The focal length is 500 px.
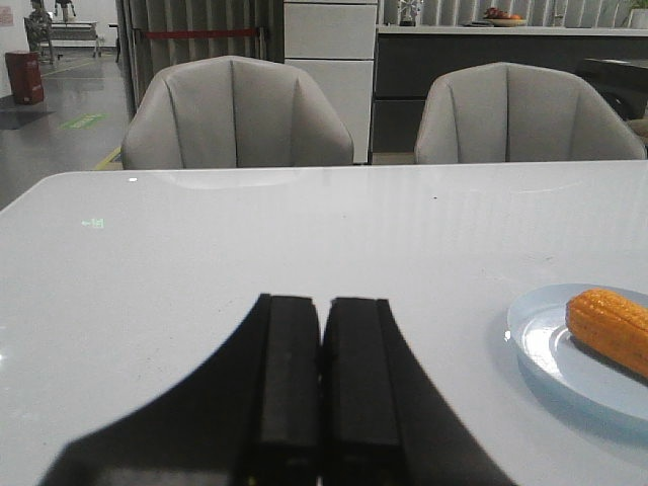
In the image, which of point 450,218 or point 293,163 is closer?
point 450,218

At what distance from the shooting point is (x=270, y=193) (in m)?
0.781

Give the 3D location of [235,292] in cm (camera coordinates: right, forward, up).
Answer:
(-9.0, 50.1, -7.2)

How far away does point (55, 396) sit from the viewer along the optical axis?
1.192ft

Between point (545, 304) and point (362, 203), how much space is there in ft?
1.064

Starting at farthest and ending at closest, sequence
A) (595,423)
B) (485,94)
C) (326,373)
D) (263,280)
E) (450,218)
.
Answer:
(485,94), (450,218), (263,280), (595,423), (326,373)

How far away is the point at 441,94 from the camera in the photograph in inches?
42.97

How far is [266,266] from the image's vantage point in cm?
55.2

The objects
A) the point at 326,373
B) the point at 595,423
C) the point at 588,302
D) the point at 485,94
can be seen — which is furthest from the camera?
the point at 485,94

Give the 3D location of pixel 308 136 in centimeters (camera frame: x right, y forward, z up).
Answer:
(-3.7, 113.0, 19.2)

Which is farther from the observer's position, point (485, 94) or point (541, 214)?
point (485, 94)

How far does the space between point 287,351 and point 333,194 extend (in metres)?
0.686

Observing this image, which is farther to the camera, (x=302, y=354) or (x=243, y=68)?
(x=243, y=68)

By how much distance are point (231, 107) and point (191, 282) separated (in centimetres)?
72.8

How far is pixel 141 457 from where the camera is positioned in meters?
0.063

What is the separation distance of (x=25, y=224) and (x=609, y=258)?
0.725 m

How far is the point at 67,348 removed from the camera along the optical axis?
415mm

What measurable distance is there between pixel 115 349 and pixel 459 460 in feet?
1.315

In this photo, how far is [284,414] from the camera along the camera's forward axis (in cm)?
7.9

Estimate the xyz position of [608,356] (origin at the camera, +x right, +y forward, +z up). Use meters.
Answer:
(0.227, 0.401, -0.109)

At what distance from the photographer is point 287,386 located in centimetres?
8.6

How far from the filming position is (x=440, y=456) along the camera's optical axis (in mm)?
71

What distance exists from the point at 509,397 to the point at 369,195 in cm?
44.7
